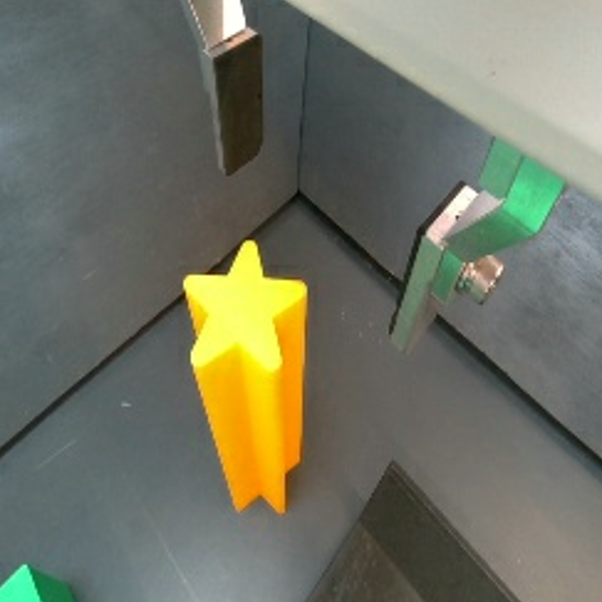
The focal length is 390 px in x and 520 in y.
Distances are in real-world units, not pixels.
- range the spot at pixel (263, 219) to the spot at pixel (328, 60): 0.13 m.
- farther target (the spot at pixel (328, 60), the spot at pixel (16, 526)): The spot at pixel (328, 60).
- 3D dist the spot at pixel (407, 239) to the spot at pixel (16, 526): 0.34 m.
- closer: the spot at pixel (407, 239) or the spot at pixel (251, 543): The spot at pixel (251, 543).
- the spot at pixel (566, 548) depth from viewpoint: 0.26 m.
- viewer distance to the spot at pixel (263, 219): 0.39 m.
